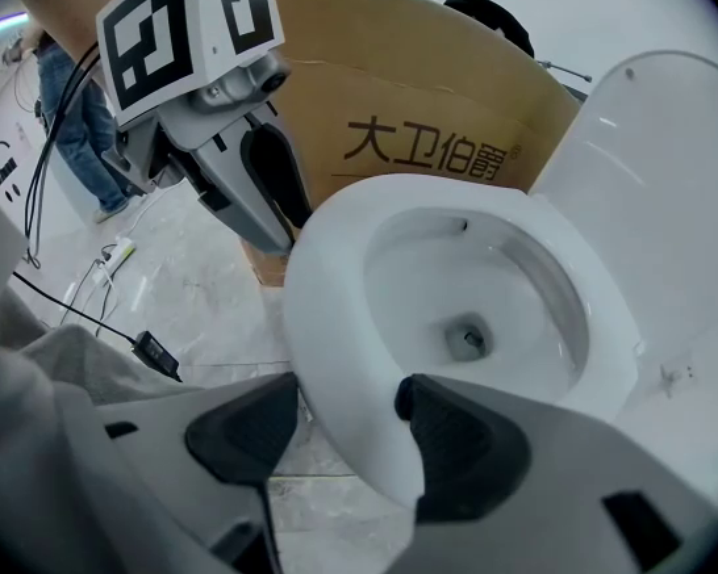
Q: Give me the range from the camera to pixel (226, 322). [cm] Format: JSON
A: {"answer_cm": 49.8}
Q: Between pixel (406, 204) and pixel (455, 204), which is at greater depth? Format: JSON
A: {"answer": "pixel (455, 204)"}
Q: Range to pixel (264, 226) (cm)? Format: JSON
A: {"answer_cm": 11.1}
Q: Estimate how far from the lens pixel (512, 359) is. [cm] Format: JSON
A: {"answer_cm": 29.2}
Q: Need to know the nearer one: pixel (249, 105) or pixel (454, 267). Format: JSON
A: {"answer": "pixel (249, 105)"}
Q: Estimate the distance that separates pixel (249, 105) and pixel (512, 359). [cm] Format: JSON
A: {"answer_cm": 46.6}
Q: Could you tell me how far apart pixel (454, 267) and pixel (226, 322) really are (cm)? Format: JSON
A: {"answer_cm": 59.0}
